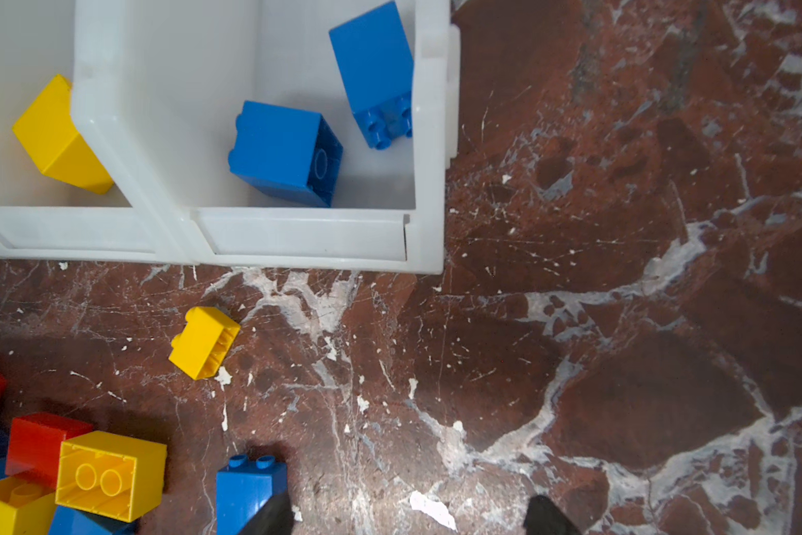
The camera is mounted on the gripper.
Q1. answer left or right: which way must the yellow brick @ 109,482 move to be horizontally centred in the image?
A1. right

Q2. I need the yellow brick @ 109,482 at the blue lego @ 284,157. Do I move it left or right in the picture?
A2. right

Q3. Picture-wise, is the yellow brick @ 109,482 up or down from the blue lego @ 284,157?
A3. down

